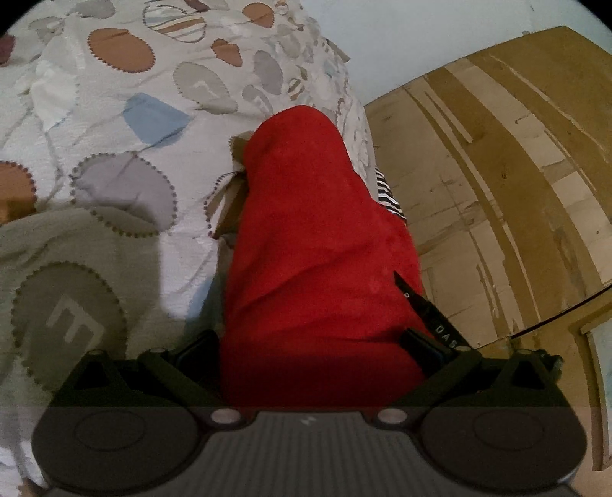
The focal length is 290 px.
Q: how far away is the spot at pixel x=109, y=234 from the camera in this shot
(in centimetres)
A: 11.2cm
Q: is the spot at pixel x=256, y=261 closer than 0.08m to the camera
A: No
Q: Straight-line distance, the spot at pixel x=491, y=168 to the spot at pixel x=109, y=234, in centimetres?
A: 108.7cm
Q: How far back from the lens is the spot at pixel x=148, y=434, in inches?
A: 1.8in
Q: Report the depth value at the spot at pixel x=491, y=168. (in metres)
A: 0.822m
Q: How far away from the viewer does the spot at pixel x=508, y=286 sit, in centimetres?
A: 67.9cm
